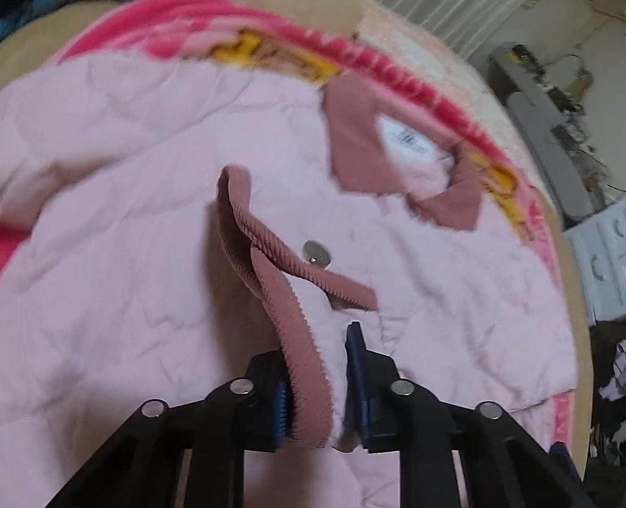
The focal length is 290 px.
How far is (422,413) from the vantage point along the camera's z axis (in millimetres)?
64

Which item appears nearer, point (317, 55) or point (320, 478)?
point (320, 478)

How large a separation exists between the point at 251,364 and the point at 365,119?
0.863 feet

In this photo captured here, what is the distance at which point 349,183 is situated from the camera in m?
0.242

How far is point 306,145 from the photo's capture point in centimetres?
23.9

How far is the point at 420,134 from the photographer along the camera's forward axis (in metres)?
0.347

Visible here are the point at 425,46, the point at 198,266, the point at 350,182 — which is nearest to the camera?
the point at 198,266

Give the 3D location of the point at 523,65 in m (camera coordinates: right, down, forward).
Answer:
(1.818, -1.676, 1.635)

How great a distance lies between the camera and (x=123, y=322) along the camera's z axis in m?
0.126

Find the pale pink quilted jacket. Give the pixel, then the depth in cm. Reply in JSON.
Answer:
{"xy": [132, 245], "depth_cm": 14.3}

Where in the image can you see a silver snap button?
[317, 250]

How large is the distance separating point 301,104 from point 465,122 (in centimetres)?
36.8

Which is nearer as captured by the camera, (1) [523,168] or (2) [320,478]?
(2) [320,478]

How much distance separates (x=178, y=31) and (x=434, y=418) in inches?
17.51

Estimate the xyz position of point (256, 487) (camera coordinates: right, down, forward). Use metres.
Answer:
(-0.031, 0.121, 0.114)

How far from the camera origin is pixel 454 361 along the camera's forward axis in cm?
17.8

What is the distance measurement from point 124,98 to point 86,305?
0.524ft

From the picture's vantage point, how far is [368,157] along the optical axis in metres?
0.258

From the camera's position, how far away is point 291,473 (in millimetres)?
125
